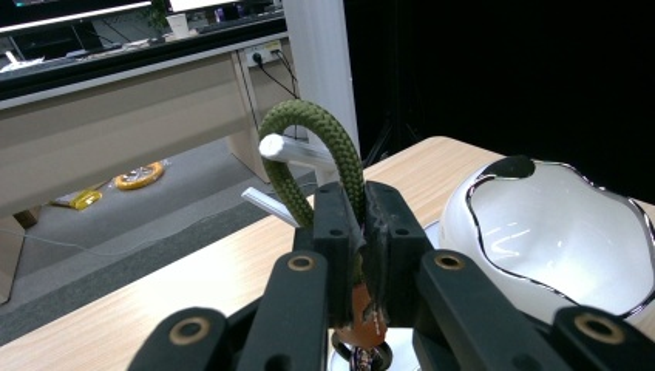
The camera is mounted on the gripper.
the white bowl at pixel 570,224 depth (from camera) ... 0.3 metres
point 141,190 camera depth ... 2.0 metres
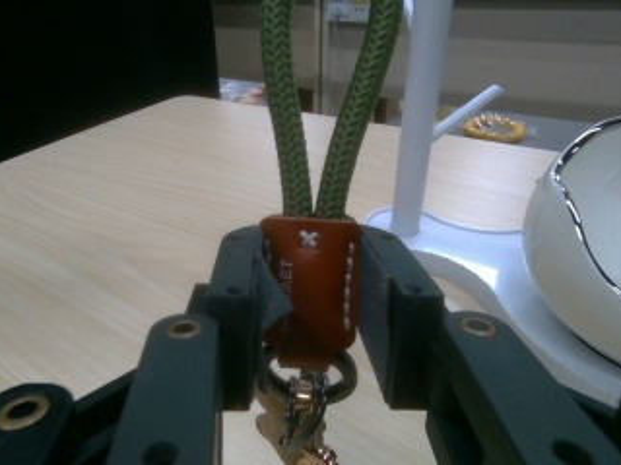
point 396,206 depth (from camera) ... 0.3 metres
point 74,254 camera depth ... 0.3 metres
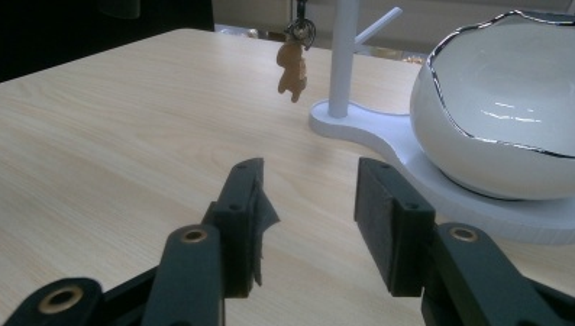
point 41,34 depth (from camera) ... 0.8 metres
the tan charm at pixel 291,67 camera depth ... 0.3 metres
